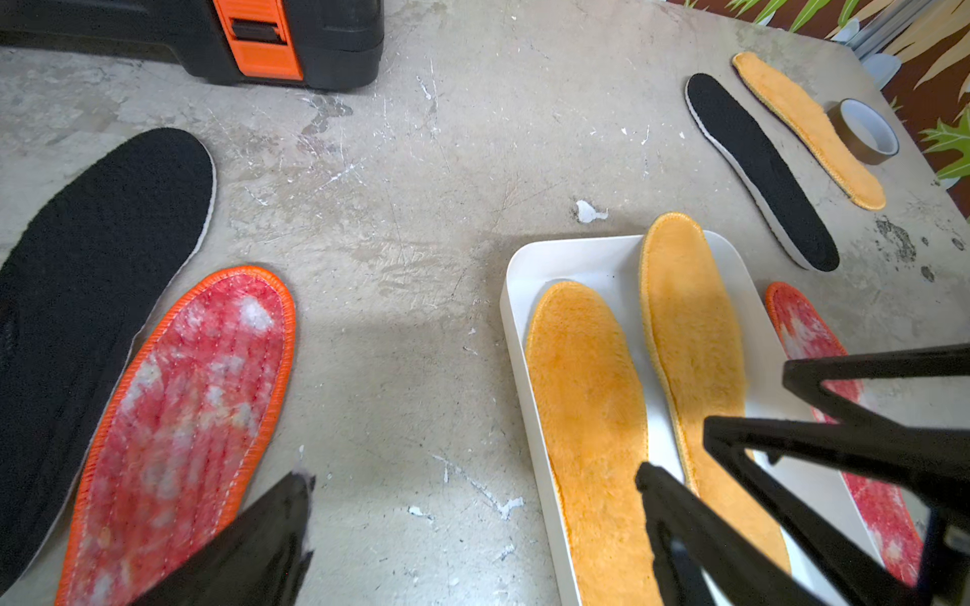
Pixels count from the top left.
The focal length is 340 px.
To line up with the fuzzy orange insole at (692, 329), the gripper should sidestep right.
In the camera's frame, moving the fuzzy orange insole at (692, 329) to where the black insole at (729, 124) is takes 5.0 inches to the right, 7.7 inches up and 5.4 inches forward.
